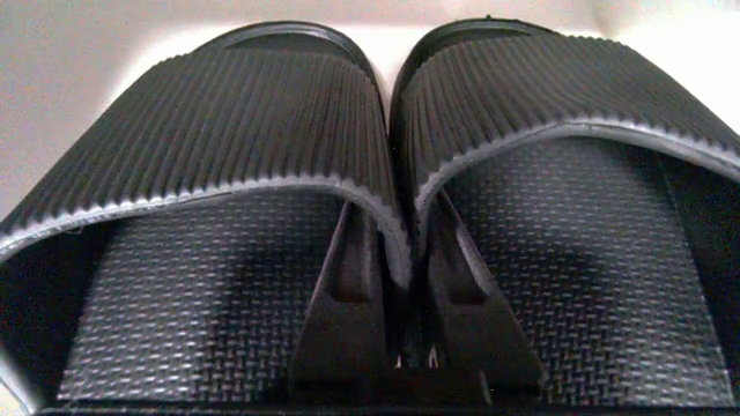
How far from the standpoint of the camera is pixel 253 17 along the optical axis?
0.702 feet

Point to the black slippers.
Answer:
[243, 150]
